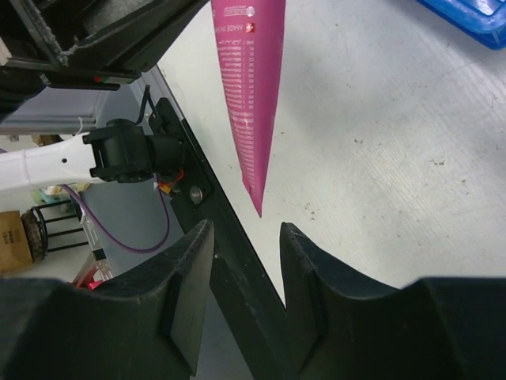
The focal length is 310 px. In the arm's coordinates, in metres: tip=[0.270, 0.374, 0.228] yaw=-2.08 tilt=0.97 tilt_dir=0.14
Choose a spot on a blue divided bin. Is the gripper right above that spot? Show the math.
Blue divided bin: pixel (480, 17)
Where the gripper would land: (392, 182)
Gap right in the picture ≈ 0.070 m
Gap up in the picture ≈ 0.116 m
Picture right, in the arm's axes = (cos(yaw), sin(yaw)) = (cos(-2.08), sin(-2.08)) = (-0.487, -0.873)
Picture up, in the arm's axes = (-sin(yaw), cos(yaw)) = (0.873, -0.487)
Move = gap right * picture right + gap up * picture up = 0.070 * (-0.487, -0.873) + 0.116 * (0.873, -0.487) = (0.067, -0.118) m
Goal = tip + move = (0.270, 0.374) + (0.067, -0.118) = (0.337, 0.256) m
Distance to move = sqrt(0.067^2 + (-0.118)^2) = 0.136 m
Lined up (within 0.02 m)? 0.136 >= 0.02, so no
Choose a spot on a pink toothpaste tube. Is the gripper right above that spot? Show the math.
Pink toothpaste tube: pixel (248, 25)
Where the gripper would land: (392, 182)
Gap right in the picture ≈ 0.011 m (as if seen from straight overhead; perspective puts the point's pixel left of the landing spot)
Gap up in the picture ≈ 0.087 m
Picture right, in the arm's axes = (cos(yaw), sin(yaw)) = (cos(-2.08), sin(-2.08)) = (-0.487, -0.873)
Picture up, in the arm's axes = (-sin(yaw), cos(yaw)) = (0.873, -0.487)
Move = gap right * picture right + gap up * picture up = 0.011 * (-0.487, -0.873) + 0.087 * (0.873, -0.487) = (0.071, -0.052) m
Goal = tip + move = (0.270, 0.374) + (0.071, -0.052) = (0.341, 0.322) m
Distance to move = sqrt(0.071^2 + (-0.052)^2) = 0.088 m
Lined up (within 0.02 m)? 0.088 >= 0.02, so no
